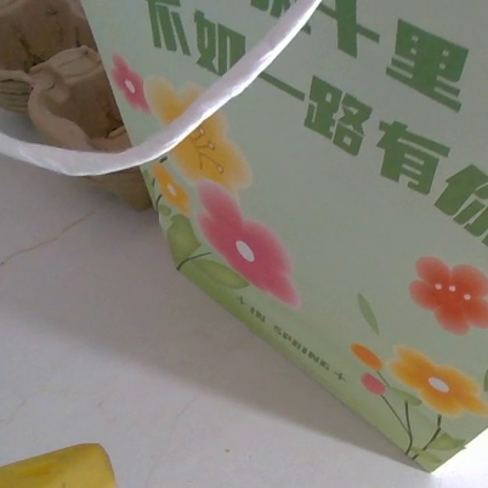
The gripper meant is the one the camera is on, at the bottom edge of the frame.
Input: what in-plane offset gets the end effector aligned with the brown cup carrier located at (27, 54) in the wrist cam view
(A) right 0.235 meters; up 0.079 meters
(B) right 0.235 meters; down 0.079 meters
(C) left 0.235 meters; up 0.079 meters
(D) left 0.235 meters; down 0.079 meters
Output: C
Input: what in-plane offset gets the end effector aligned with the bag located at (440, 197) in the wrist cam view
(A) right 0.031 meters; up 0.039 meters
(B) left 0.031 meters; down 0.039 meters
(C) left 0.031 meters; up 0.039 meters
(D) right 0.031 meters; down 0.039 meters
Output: A
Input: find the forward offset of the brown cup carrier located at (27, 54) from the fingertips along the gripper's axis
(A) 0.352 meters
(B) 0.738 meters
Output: A
